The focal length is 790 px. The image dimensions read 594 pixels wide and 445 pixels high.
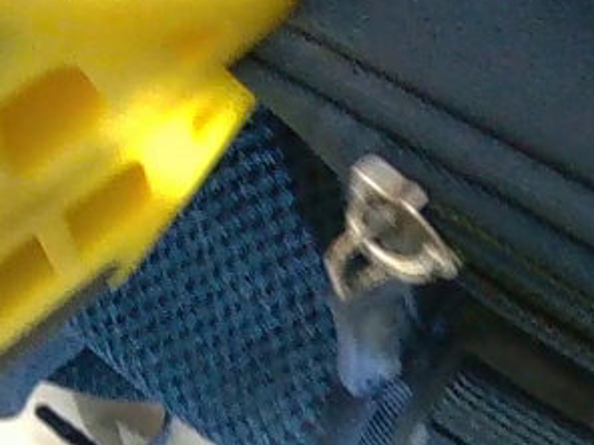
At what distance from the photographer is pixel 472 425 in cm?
10.0

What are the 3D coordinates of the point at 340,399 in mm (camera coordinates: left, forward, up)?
(-7, 120, -27)

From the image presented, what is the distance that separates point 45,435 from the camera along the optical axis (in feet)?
0.830

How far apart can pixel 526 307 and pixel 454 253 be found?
0.036ft

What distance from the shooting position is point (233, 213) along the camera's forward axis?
0.128 metres

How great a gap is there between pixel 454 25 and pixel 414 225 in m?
0.022

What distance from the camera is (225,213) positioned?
0.129 meters

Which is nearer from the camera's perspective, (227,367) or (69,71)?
(69,71)

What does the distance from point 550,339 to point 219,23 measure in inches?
1.98

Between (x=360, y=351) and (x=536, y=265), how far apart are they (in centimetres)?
3.0

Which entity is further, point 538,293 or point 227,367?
point 227,367

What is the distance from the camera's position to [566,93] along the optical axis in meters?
0.082

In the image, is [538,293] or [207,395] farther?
[207,395]

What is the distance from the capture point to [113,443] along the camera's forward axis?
0.236 m

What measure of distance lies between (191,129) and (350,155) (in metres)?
0.017

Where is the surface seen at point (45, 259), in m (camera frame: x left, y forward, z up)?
(0.026, 0.086, -0.004)

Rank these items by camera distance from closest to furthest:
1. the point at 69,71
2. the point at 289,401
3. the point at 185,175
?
the point at 69,71 < the point at 185,175 < the point at 289,401

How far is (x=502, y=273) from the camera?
0.089 m

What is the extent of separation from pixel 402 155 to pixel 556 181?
0.017 metres

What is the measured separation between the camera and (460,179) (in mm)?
87

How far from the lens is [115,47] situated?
69 mm

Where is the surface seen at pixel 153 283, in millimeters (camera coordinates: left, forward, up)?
(24, 134, -10)

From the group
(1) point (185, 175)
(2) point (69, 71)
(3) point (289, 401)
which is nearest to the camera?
(2) point (69, 71)
